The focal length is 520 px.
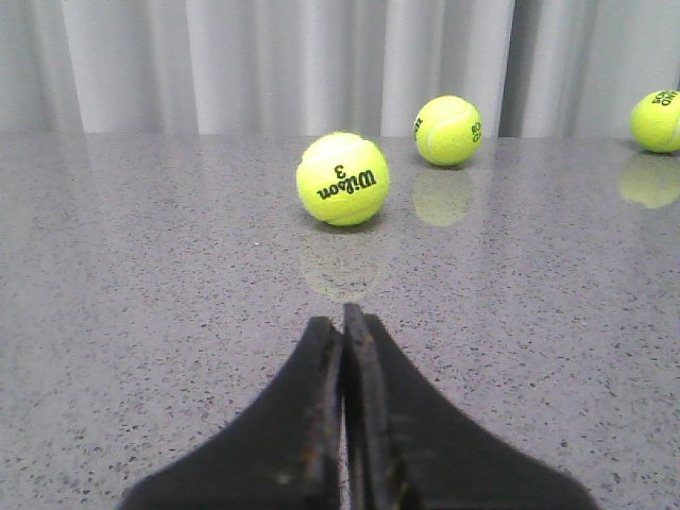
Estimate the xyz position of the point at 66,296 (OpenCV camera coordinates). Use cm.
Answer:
(-15.0, 3.5, 28.9)

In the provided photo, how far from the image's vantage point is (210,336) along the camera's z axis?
25.6cm

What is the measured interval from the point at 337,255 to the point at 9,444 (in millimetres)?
197

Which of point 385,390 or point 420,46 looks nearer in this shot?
point 385,390

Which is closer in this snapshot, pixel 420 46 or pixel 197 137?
pixel 420 46

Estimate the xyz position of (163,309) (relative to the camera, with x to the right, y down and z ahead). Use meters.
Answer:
(-0.094, 0.040, 0.278)

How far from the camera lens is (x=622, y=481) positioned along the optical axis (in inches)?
7.19

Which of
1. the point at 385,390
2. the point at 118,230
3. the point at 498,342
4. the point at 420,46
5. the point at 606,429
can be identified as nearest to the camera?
the point at 385,390

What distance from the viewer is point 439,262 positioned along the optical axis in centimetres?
32.9

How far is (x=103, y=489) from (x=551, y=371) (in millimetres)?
185

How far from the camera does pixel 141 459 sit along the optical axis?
0.622 feet

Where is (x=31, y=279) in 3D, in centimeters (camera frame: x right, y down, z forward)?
(-17.9, 2.7, 30.6)

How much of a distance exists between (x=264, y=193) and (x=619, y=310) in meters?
0.28

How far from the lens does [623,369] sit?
0.24 meters

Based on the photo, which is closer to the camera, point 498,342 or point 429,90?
point 498,342

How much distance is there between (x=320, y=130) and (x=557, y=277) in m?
0.37

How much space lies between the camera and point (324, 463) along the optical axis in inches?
2.48

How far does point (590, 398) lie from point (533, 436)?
3.6 centimetres

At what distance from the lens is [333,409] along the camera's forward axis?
0.08 m

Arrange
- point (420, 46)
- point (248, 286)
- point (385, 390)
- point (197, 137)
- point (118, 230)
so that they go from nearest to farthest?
point (385, 390) < point (248, 286) < point (118, 230) < point (420, 46) < point (197, 137)

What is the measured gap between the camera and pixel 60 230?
374mm

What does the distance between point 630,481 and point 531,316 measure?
0.10 m

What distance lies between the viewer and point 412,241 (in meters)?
0.36
